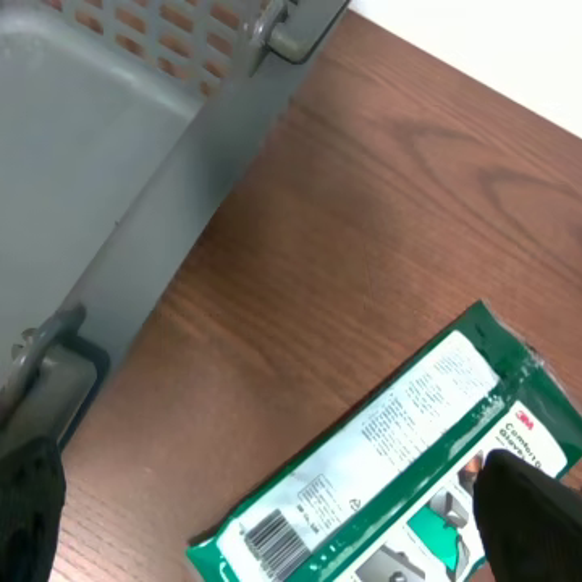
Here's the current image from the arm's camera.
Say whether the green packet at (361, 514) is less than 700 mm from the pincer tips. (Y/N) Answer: Y
